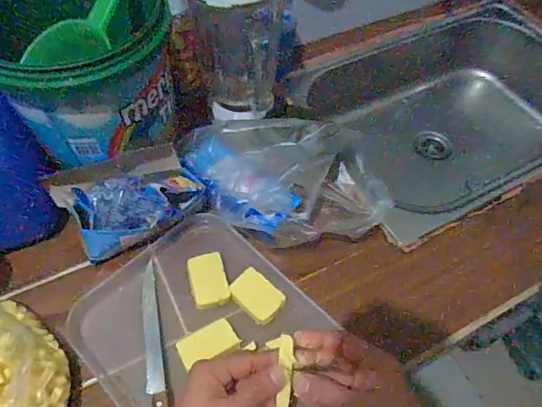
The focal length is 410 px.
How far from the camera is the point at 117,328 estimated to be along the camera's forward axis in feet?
1.652

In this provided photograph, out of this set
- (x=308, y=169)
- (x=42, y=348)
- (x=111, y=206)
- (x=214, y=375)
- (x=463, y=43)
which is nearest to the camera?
(x=214, y=375)

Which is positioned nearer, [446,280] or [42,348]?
[42,348]

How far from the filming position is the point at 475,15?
2.967 ft

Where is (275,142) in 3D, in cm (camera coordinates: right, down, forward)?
(0.7, -8.6, 57.4)

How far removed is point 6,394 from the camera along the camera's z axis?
39.8cm

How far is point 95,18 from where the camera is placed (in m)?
0.496

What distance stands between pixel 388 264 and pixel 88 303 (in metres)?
0.401

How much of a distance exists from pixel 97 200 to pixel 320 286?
31.4cm

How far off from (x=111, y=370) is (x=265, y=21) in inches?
21.02

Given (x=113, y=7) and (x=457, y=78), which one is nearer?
(x=113, y=7)

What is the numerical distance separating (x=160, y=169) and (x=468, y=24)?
2.567 ft

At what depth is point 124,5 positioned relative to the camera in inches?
19.91

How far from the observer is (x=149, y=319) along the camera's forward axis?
19.57 inches

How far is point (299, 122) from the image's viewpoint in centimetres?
58.1

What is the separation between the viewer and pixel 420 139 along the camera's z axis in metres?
0.892

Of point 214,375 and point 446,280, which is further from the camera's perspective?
point 446,280

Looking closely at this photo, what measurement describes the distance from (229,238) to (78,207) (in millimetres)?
202

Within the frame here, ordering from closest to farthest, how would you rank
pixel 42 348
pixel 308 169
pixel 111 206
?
1. pixel 42 348
2. pixel 111 206
3. pixel 308 169

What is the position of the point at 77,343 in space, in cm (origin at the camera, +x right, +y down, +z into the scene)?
(-23.2, 16.8, 48.4)

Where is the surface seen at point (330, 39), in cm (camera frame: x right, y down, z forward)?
(11.9, -32.9, 82.0)

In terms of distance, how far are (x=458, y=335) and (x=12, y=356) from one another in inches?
19.76

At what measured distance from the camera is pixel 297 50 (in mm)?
774
